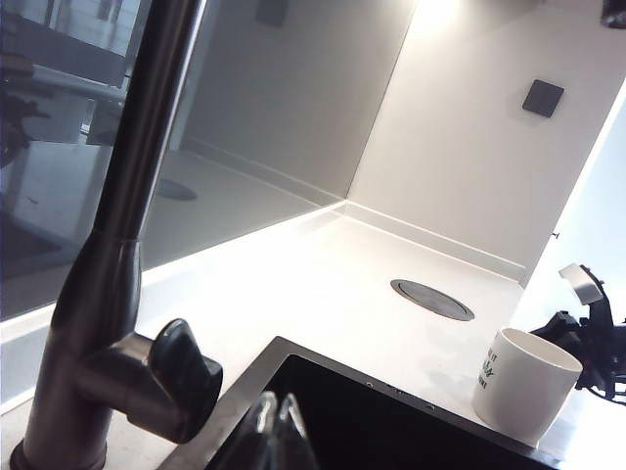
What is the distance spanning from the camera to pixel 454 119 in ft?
4.495

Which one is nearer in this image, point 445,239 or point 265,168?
point 265,168

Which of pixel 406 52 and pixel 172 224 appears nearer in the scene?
pixel 172 224

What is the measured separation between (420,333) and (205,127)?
43.4cm

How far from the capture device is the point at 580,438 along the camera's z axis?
0.522 meters

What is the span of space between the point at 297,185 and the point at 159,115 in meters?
0.679

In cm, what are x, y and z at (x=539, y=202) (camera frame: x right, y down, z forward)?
(66.1, -10.3, 135.2)

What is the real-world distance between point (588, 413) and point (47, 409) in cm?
64.3

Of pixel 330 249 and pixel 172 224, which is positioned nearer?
pixel 172 224

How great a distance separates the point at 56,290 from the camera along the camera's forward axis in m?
0.338

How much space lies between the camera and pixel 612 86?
4.129ft

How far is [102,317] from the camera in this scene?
227 millimetres

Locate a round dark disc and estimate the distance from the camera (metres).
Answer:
(430, 299), 0.886 metres

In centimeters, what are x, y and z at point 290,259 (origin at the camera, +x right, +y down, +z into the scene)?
(-5.7, 4.5, 83.8)

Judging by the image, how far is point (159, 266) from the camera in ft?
1.528

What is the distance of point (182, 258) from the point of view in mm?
511

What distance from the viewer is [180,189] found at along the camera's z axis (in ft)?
1.541

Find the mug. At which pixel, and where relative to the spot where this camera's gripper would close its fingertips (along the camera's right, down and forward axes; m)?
(523, 385), offset (0.213, 0.112, 0.355)

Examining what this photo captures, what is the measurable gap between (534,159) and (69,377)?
1.380 meters
